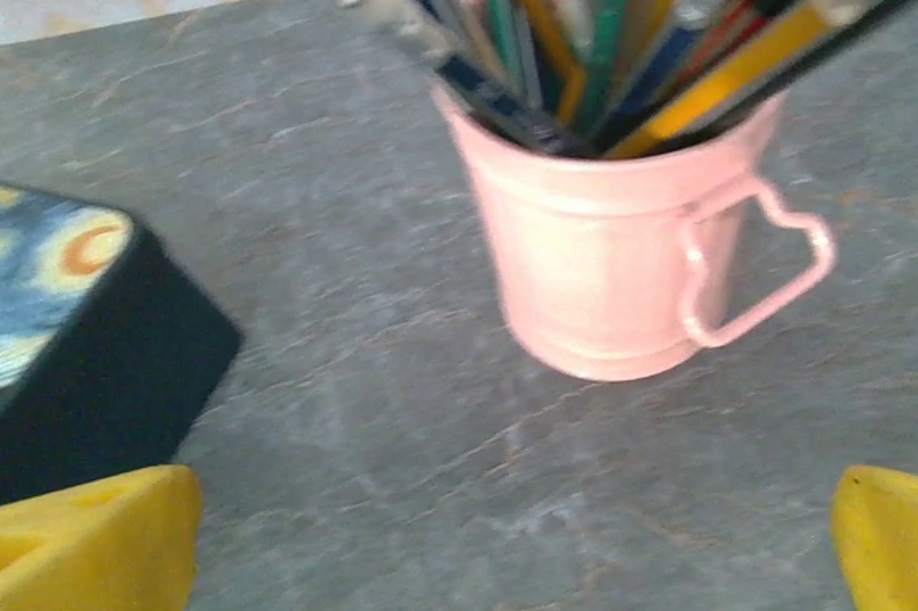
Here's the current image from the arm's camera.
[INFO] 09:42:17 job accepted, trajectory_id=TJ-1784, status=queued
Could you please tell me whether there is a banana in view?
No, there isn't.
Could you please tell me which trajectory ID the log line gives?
TJ-1784
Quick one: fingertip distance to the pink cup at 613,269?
0.091 meters.
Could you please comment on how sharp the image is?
The image is somewhat blurry and soft, with little fine detail.
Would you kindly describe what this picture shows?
A pink mug filled with pens and pencils stands on a grey veined surface, with a dark box with a swirling painted design on top at the left and yellow gripper fingers at the bottom corners.
